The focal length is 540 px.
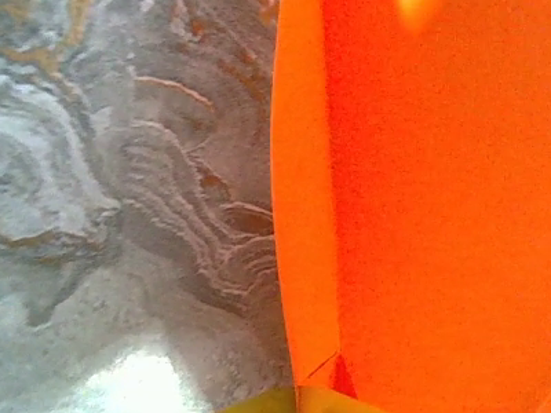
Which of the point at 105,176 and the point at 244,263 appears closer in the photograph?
the point at 105,176

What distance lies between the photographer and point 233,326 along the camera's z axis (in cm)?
11.1

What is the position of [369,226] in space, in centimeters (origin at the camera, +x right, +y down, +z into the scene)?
(1.9, 0.4, 10.9)

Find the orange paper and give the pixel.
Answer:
(488, 160)

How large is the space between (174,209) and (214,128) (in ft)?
0.052

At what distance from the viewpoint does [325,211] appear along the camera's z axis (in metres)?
0.109

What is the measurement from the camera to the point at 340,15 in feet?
0.323

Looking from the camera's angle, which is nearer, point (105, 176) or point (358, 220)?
point (105, 176)

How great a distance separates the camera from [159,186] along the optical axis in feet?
0.306

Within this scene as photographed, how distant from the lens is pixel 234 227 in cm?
10.5

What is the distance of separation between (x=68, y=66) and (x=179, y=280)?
1.65 inches

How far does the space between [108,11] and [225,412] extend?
6.2 centimetres

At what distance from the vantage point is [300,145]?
0.104m

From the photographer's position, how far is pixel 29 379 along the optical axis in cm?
8.9

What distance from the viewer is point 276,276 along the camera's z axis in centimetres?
11.4

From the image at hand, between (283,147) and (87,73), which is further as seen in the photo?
(283,147)

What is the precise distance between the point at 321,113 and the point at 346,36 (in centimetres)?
1.5

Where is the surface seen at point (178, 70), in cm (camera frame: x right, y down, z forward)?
(-1.6, -2.2, 9.0)
